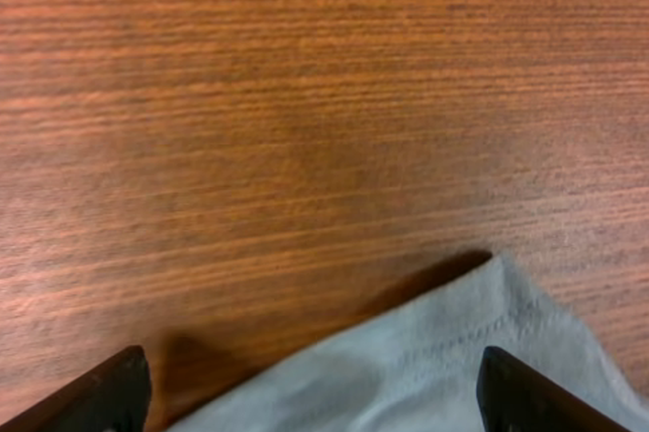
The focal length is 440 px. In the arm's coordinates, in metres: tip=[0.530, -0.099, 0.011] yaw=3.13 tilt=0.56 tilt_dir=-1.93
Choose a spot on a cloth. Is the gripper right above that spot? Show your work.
Cloth: pixel (372, 393)
Going straight down, the gripper lands at: (297, 346)
Offset right in the picture ~ 0.021 m
Offset up in the picture ~ -0.014 m
Picture right, in the arm's axes = (cos(yaw), sin(yaw)) = (cos(3.13), sin(3.13)) = (-1.000, 0.012)
Picture up, in the arm's axes = (-sin(yaw), cos(yaw)) = (-0.012, -1.000)
Move = offset right * picture right + offset up * picture up = 0.021 * (-1.000, 0.012) + (-0.014) * (-0.012, -1.000) = (-0.021, 0.014) m
Goal = tip + move = (0.530, -0.099) + (-0.021, 0.014) = (0.509, -0.085) m
Length of the move = sqrt((-0.021)**2 + 0.014**2) = 0.025 m
Lined up (within 0.02 m)? 0.025 >= 0.02, so no
